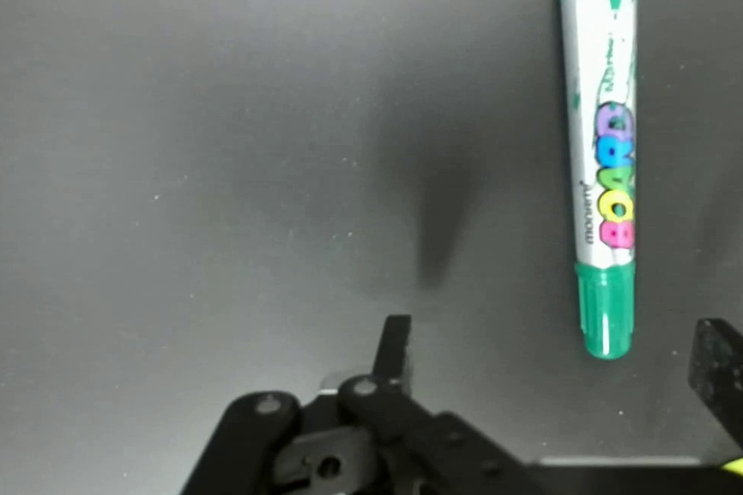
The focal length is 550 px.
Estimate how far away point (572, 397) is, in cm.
19.9
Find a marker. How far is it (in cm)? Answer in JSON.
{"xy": [602, 308], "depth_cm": 17.1}
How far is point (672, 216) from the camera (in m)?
0.18
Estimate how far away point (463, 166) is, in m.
0.17
